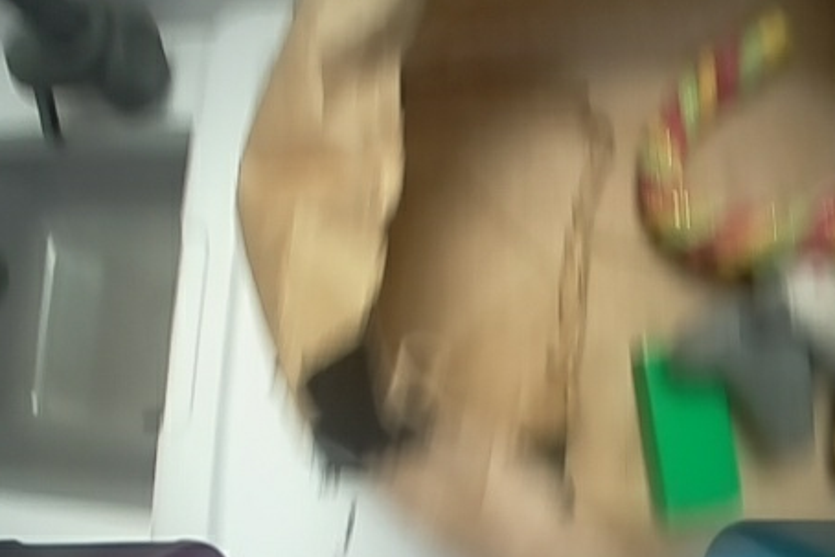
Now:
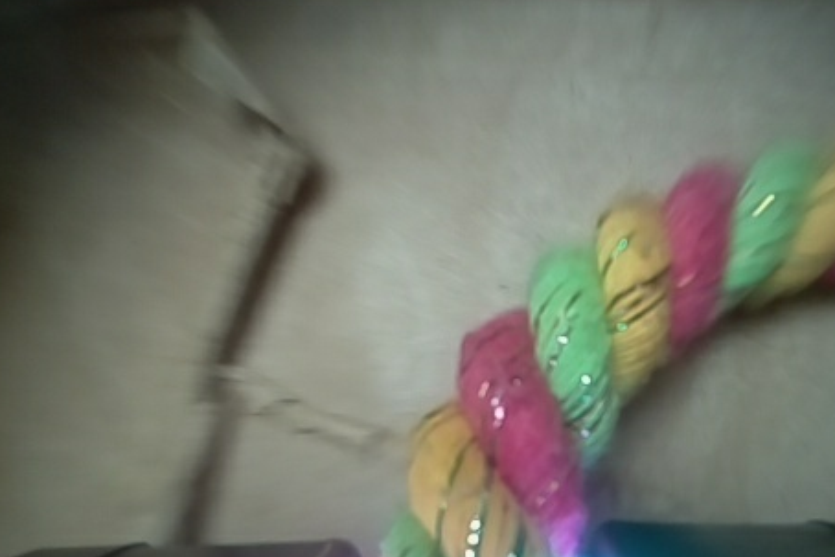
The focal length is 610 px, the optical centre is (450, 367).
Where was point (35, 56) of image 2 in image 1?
[442, 100]
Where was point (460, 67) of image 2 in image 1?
[660, 104]
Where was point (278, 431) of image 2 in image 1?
[606, 256]
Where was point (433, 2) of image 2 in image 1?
[645, 77]
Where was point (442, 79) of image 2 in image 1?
[653, 109]
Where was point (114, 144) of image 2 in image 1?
[503, 143]
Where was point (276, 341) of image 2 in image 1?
[599, 220]
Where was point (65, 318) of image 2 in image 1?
[492, 223]
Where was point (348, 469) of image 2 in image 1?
[639, 267]
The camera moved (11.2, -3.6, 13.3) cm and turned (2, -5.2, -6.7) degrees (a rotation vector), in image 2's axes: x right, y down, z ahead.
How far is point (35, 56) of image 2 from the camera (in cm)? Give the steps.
In image 1: (442, 100)
Lens distortion: too large to triangulate
Depth ≈ 11.2 cm
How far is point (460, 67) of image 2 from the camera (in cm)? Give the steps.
In image 1: (660, 104)
Lens distortion: small
Without the rotation = (660, 104) rotated by (-2, 5.2, 6.7) degrees = (750, 149)
Parallax in x = 750 − 460 = 290 px
Pixels from centre = 750 − 450 = 300 px
Depth = (focal length × move right − pixels from centre × move ahead) ÷ parallax = (610 × 11.2 − 300 × 13.3) ÷ 290 = (6832 − 3990) ÷ 290 = 2842 ÷ 290 = 9.8 cm
